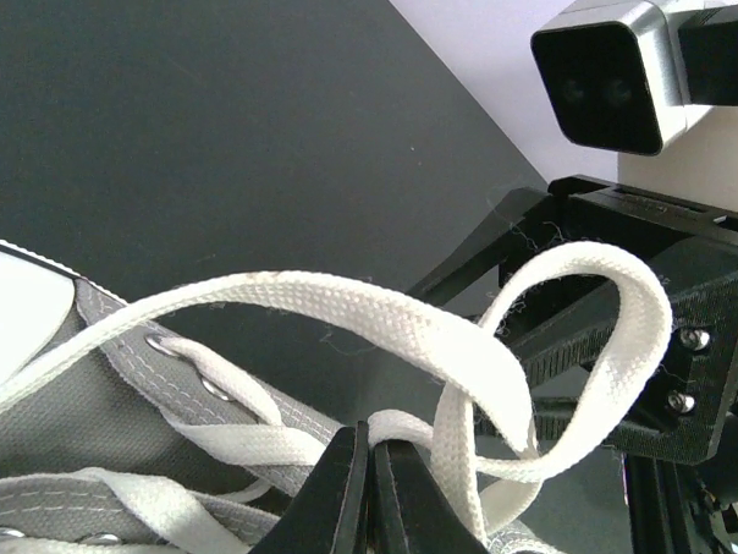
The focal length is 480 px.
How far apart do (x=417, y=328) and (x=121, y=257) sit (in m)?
0.137

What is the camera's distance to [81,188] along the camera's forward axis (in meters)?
0.173

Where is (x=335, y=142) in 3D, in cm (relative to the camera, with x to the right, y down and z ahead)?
(-2.1, -8.4, 30.4)

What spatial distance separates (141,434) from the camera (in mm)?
101

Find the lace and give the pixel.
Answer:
(379,311)

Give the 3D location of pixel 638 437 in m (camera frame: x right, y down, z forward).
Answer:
(0.079, 0.047, 0.139)

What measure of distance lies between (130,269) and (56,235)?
0.025 metres

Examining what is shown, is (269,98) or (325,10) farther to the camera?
(325,10)

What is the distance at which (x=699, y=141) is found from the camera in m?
0.147

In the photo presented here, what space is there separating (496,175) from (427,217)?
0.168 meters

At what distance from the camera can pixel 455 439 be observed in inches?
3.04

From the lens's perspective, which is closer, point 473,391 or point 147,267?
point 473,391

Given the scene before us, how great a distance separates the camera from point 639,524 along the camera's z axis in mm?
323

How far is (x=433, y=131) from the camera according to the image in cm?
42.0

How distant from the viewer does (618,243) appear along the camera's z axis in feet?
0.518

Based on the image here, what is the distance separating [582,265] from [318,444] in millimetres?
74

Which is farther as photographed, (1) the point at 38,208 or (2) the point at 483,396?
(1) the point at 38,208

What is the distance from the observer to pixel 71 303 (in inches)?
4.21
